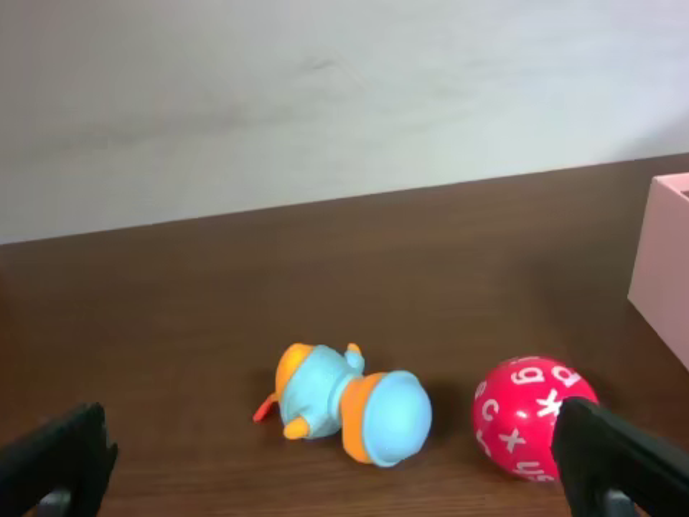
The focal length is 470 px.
**Question:** How far to the left or right of where the gripper is pointing is the red ball @ (x=523, y=392)? I need it in inches.
**Answer:** right: 3.7 inches

**Question:** Still short of the red ball @ (x=523, y=392) after the jaws advance 1.8 inches straight ahead? (Y/N)
**Answer:** Y

**Question:** pointing line of jaws within 2 inches of the blue-and-orange duck toy @ (x=330, y=399)
(Y/N)
**Answer:** N

